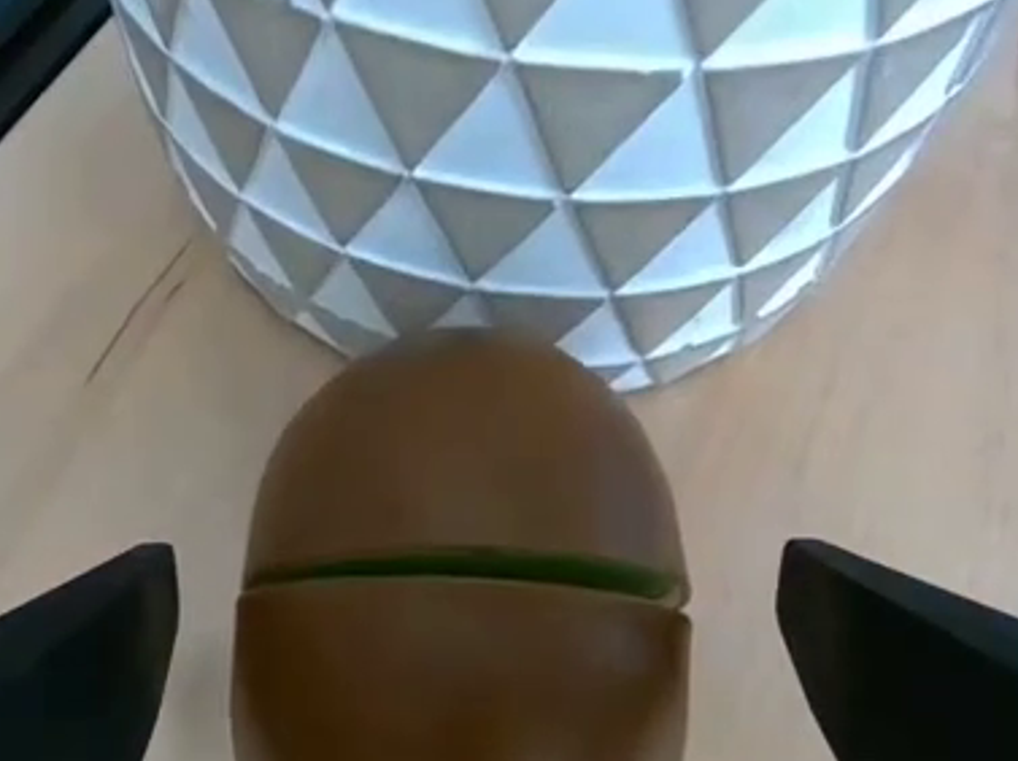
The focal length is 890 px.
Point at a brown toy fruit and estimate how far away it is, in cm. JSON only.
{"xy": [457, 603], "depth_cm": 8.3}
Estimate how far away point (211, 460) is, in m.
0.144
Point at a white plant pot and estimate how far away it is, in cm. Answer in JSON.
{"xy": [565, 130], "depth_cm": 8.9}
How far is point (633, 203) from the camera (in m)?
0.099
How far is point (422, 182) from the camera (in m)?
0.097
